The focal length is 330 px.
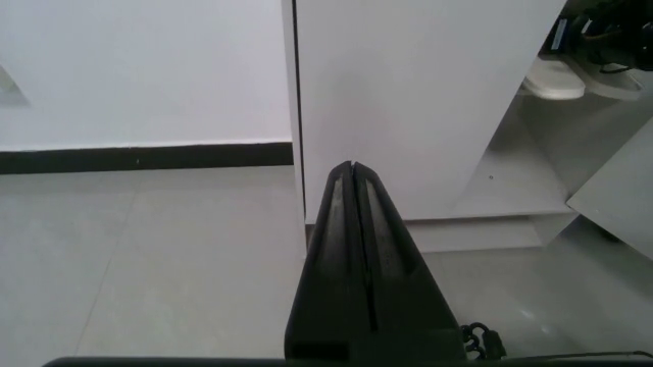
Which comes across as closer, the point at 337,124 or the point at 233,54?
the point at 337,124

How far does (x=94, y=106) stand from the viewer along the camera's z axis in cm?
58.8

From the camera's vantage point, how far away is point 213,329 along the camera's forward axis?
51.5 cm

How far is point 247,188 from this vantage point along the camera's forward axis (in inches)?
26.63

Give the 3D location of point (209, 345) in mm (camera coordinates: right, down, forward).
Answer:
(-176, 242, 502)

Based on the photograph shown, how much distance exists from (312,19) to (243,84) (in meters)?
0.330

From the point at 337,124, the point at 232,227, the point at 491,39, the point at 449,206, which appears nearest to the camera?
the point at 491,39

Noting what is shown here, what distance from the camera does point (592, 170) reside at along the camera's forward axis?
18.85 inches

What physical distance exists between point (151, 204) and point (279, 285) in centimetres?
30.7

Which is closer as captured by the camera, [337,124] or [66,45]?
[337,124]

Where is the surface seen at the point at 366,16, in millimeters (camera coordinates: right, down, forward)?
(36, -144, 279)

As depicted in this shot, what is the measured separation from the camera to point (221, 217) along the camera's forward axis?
0.635 meters

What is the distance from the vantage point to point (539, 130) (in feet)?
1.926

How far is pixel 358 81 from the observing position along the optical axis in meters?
0.324

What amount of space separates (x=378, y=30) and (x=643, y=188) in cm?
41.8

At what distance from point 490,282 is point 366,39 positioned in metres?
0.484

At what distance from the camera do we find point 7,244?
1.945ft

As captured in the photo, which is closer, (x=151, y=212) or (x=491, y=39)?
(x=491, y=39)

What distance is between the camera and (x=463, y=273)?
1.921ft

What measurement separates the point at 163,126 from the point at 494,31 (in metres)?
0.568

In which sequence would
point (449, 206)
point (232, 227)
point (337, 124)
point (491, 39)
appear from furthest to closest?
point (232, 227)
point (449, 206)
point (337, 124)
point (491, 39)

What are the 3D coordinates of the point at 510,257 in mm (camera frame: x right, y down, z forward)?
(344, 131, 608)

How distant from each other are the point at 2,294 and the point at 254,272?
1.354 feet
